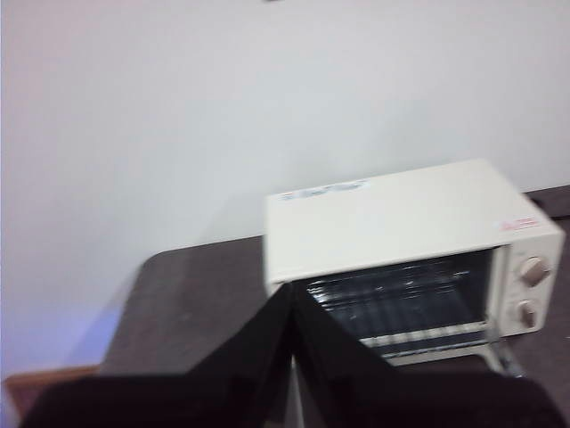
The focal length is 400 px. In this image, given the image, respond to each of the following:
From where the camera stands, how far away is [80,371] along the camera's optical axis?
118.0 centimetres

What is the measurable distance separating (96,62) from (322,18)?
0.413m

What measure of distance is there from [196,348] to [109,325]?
1.652 ft

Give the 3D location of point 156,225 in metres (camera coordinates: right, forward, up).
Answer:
(-0.307, 0.918, -0.023)

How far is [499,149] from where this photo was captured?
857mm

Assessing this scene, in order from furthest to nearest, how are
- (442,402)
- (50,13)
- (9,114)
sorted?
(9,114) → (50,13) → (442,402)

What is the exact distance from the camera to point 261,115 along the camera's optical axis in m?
0.796

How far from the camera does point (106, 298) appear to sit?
1.026 metres

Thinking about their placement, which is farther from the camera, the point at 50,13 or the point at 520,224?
the point at 50,13

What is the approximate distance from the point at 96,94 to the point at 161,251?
0.374m

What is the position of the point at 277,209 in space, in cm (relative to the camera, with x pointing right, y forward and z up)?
(-2.2, 62.3, 0.7)

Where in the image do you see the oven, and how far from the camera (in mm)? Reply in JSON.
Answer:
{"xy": [410, 251], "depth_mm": 494}

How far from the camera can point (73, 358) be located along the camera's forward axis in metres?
1.138

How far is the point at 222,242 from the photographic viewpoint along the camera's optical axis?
939 mm

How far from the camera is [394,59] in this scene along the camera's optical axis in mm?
750

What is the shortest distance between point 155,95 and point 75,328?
0.685 m

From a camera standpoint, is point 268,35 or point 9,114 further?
point 9,114

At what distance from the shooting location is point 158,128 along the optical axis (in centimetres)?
80.1
